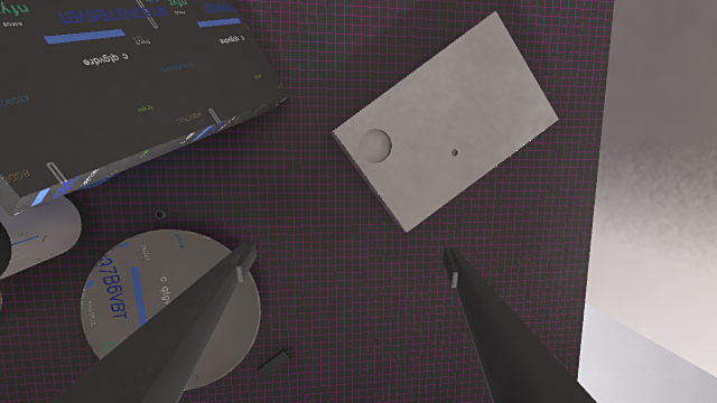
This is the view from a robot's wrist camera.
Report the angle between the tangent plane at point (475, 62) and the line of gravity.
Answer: ~90 deg
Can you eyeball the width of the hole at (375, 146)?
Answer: ~3.4 cm
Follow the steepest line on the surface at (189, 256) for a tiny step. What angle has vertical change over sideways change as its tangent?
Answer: ~0 deg
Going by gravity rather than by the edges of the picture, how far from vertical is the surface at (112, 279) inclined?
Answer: ~62 deg
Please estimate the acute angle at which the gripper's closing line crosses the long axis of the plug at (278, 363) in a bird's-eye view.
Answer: ~37 deg
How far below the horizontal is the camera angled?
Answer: ~79 deg
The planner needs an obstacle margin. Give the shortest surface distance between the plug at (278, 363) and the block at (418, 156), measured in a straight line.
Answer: ~19.4 cm
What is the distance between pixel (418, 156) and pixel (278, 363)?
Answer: ~29.0 cm
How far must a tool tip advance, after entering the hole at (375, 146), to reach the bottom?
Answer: ~1.2 cm
